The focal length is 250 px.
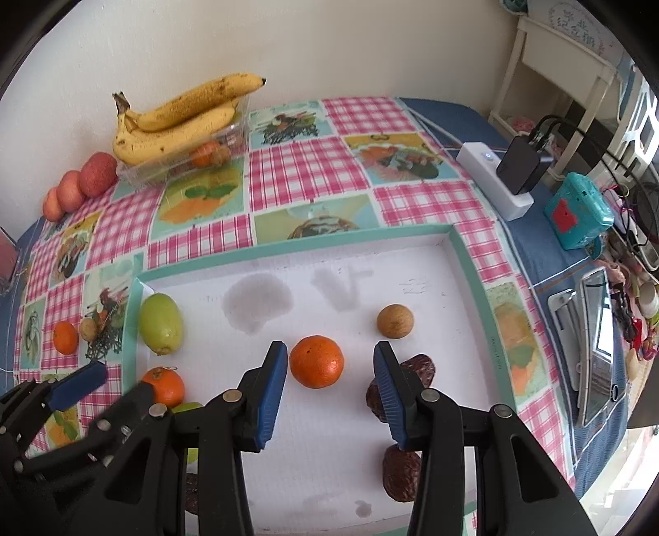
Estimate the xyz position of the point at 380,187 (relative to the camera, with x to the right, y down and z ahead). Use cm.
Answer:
(5.2, -9.6, 23.9)

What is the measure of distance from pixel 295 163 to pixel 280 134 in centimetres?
8.5

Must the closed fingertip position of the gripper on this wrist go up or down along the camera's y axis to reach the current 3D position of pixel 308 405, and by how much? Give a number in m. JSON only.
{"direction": "down", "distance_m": 0.049}

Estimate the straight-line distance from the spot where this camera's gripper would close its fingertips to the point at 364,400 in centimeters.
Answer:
6.3

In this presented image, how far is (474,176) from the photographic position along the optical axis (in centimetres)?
26.0

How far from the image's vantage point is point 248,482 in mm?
136

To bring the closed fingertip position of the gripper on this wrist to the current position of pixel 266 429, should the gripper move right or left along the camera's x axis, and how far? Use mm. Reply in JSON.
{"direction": "left", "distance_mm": 21}

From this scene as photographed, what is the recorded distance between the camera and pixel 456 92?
0.350 m

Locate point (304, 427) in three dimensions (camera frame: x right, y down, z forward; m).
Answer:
(-0.016, 0.101, 0.156)

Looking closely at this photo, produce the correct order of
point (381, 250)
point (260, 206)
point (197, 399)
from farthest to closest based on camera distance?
point (260, 206) → point (381, 250) → point (197, 399)

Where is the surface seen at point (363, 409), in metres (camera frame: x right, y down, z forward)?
(0.025, 0.089, 0.161)

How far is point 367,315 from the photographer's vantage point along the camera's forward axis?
0.191 metres

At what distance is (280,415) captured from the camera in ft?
0.524

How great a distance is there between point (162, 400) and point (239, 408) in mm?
117

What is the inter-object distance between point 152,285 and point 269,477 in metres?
0.190

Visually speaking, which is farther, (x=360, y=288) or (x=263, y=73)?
(x=263, y=73)

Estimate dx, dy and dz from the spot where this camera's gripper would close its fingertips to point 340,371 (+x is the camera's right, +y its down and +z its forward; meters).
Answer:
(0.007, 0.019, 0.025)

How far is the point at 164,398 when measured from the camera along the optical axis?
5.39 inches

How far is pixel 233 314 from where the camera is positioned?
0.192 metres

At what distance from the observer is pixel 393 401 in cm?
7.8

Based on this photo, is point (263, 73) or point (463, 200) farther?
point (263, 73)

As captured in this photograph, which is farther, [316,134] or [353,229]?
[316,134]

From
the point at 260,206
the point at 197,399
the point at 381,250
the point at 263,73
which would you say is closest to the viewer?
the point at 197,399

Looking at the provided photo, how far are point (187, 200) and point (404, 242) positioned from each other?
0.770 feet

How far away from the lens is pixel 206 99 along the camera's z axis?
0.712 ft

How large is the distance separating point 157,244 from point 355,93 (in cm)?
39.0

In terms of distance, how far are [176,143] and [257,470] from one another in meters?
0.326
